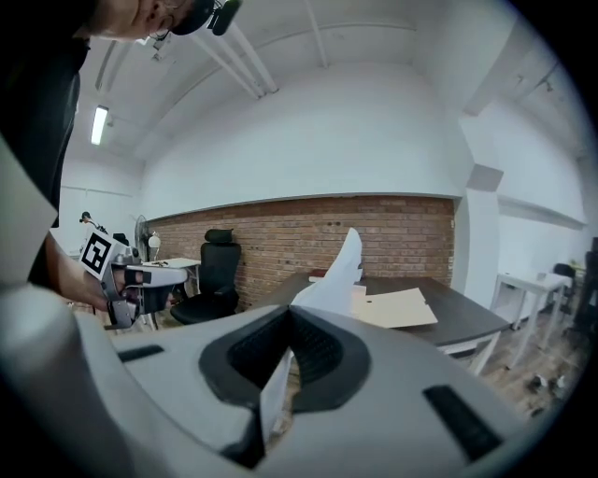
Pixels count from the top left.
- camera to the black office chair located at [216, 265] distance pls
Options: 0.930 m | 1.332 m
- 1.332 m
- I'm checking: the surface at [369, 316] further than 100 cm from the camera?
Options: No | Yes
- No
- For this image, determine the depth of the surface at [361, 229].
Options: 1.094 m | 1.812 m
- 1.094 m
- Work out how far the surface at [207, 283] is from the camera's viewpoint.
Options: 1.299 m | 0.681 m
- 1.299 m
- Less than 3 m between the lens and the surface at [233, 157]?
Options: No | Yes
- Yes
